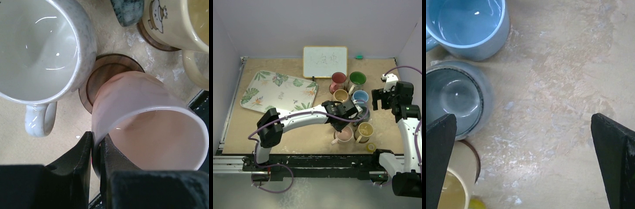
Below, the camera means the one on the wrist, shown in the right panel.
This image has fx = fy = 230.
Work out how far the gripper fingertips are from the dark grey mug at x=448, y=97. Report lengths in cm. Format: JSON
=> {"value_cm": 20.1}
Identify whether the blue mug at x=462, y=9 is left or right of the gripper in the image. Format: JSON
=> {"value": "left"}
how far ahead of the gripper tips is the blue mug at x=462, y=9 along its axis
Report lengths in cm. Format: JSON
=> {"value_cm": 20.7}
